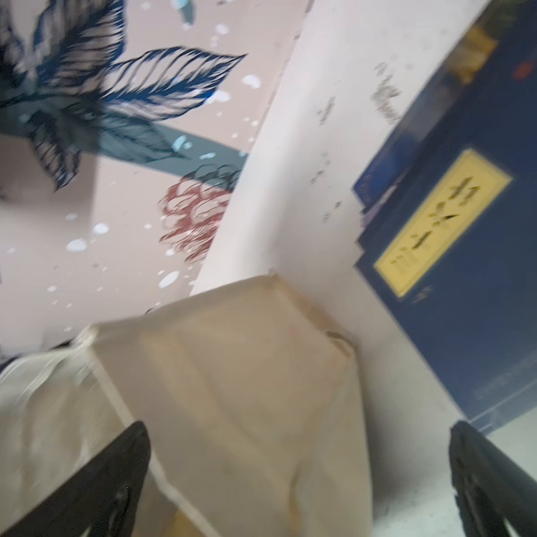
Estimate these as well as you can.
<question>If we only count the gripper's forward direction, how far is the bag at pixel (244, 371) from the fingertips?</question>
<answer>~9.3 centimeters.</answer>
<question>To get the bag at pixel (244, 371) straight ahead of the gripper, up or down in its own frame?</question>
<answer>Down.</answer>
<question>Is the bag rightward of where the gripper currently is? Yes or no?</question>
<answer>No.</answer>
